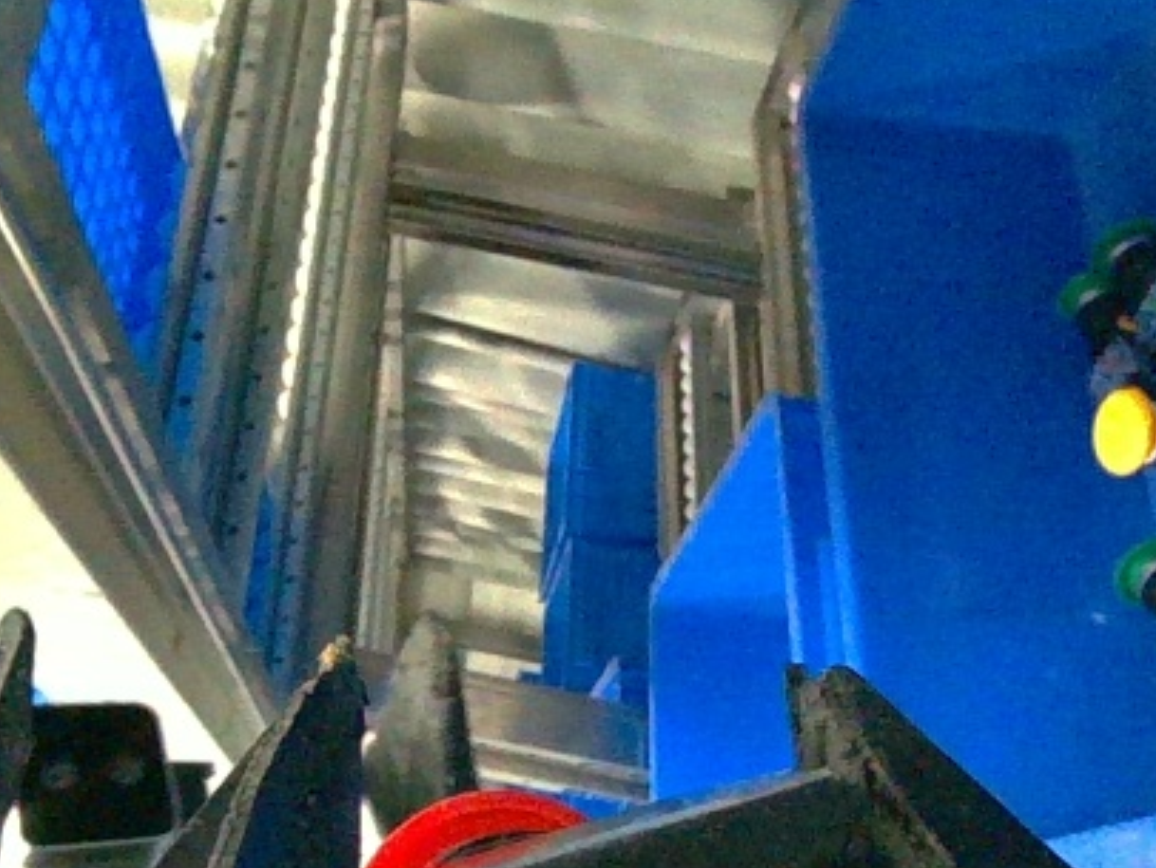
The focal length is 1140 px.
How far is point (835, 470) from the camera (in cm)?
57.2
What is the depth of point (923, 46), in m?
0.627
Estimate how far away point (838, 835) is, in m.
0.079
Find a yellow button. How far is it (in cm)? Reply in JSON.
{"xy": [1131, 428], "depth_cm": 47.1}
